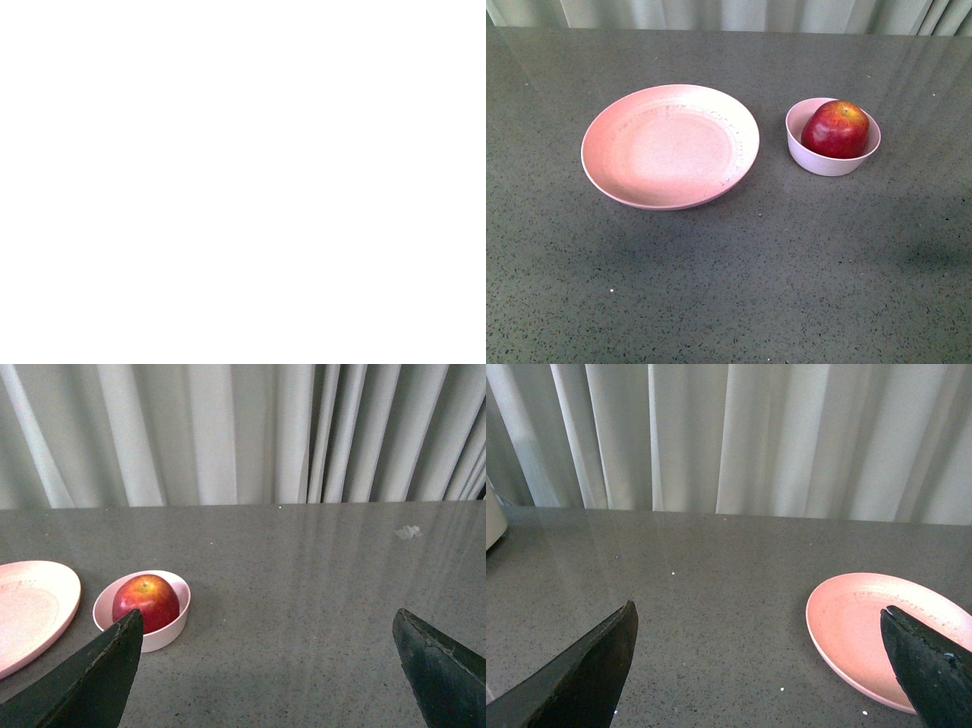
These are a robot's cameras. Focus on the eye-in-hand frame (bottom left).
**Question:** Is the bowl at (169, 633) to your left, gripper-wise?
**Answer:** yes

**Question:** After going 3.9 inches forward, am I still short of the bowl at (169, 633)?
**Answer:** yes

